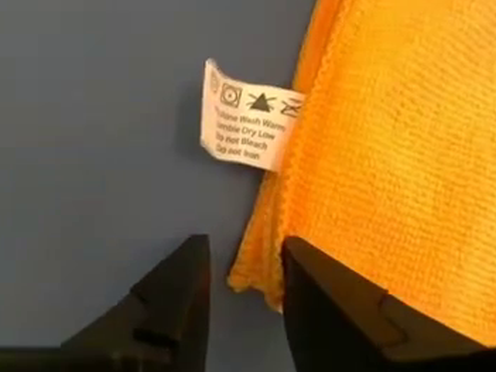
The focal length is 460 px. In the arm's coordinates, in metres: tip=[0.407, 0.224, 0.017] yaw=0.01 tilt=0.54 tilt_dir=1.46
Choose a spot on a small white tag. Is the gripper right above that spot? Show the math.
Small white tag: pixel (250, 111)
Spot straight below the gripper: (236, 255)
Error right in the image: about 0.003 m
Error up in the image: about 0.037 m
Image right, in the arm's axes = (cos(yaw), sin(yaw)) = (cos(0.01), sin(0.01)) = (1.000, 0.010)
Image up, in the arm's axes = (-sin(yaw), cos(yaw)) = (-0.010, 1.000)
Move = error right * image right + error up * image up = 0.003 * (1.000, 0.010) + 0.037 * (-0.010, 1.000) = (0.003, 0.037) m
Target = tip + move = (0.407, 0.224) + (0.003, 0.037) = (0.410, 0.261) m
Distance to move = sqrt(0.003^2 + 0.037^2) = 0.037 m
Lined up (within 0.02 m)? 0.037 >= 0.02, so no
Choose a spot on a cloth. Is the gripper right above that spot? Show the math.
Cloth: pixel (461, 180)
Spot straight below the gripper: (236, 255)
Error right in the image: about 0.061 m
Error up in the image: about 0.019 m
Image right, in the arm's axes = (cos(yaw), sin(yaw)) = (cos(0.01), sin(0.01)) = (1.000, 0.010)
Image up, in the arm's axes = (-sin(yaw), cos(yaw)) = (-0.010, 1.000)
Move = error right * image right + error up * image up = 0.061 * (1.000, 0.010) + 0.019 * (-0.010, 1.000) = (0.061, 0.020) m
Target = tip + move = (0.407, 0.224) + (0.061, 0.020) = (0.468, 0.244) m
Distance to move = sqrt(0.061^2 + 0.020^2) = 0.064 m
Lined up (within 0.02 m)? 0.064 >= 0.02, so no
